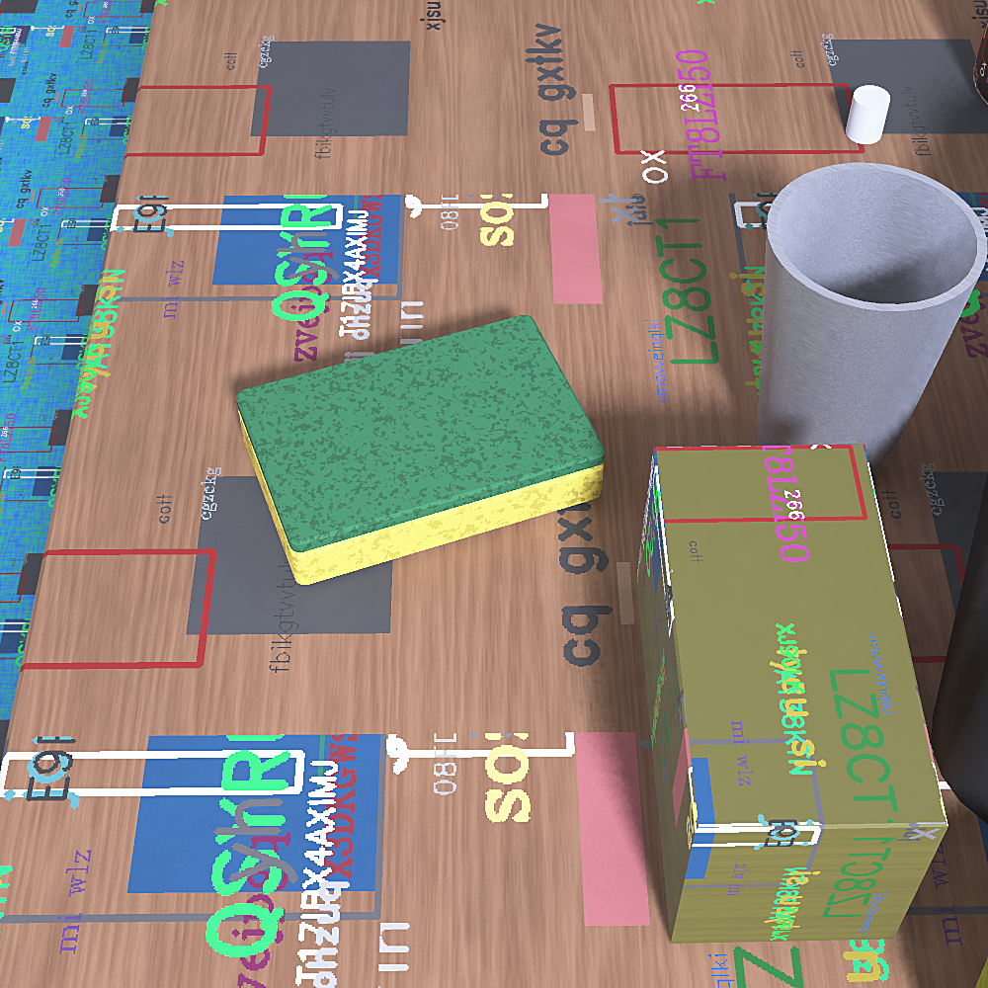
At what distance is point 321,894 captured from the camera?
0.461 metres

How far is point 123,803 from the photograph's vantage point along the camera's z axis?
479mm

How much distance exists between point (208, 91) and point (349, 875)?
14.62 inches

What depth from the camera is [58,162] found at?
1791 mm

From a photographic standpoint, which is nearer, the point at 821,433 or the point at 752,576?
the point at 752,576

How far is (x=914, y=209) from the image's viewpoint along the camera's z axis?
0.515 m

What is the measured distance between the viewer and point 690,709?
0.419 m

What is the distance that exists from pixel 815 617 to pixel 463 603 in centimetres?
13.1

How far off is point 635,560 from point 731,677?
115 mm

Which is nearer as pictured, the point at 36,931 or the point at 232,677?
the point at 36,931

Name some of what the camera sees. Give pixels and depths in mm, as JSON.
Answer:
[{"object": "sponge", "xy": [418, 448], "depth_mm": 534}, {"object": "cup", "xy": [848, 343], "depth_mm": 486}]

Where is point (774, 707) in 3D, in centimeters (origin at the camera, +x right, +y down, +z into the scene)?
(7.3, 5.6, 41.9)

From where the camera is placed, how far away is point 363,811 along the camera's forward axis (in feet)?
1.567

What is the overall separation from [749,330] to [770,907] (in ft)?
0.795

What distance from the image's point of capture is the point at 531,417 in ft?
1.779

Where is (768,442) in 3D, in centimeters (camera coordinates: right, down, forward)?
(9.4, -1.8, 55.2)

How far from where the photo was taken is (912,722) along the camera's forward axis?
41.7 cm
